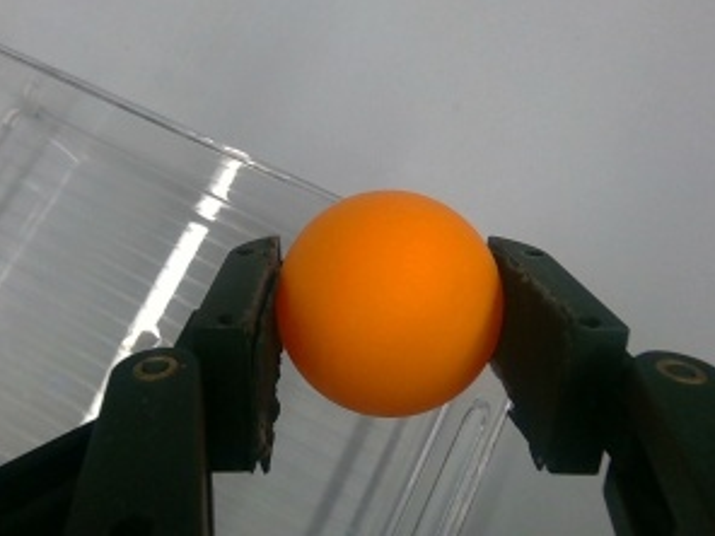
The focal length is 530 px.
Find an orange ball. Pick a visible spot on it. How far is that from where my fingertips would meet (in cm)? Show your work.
Where the fingertips would meet: pixel (383, 281), depth ≈ 11.4 cm
Orange ball: pixel (390, 286), depth ≈ 7.4 cm
Forward = object depth - fingertip depth = 7.4 - 11.4 = -4.0 cm
Right of the fingertips ≈ -0.2 cm
Down from the fingertips ≈ -0.2 cm
Distance = sqrt(forward^2 + right^2 + down^2) = sqrt((-4.0)^2 + (-0.2)^2 + (-0.2)^2) = 4.0 cm
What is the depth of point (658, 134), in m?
0.258
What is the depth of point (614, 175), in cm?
25.5
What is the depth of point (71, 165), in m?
0.259
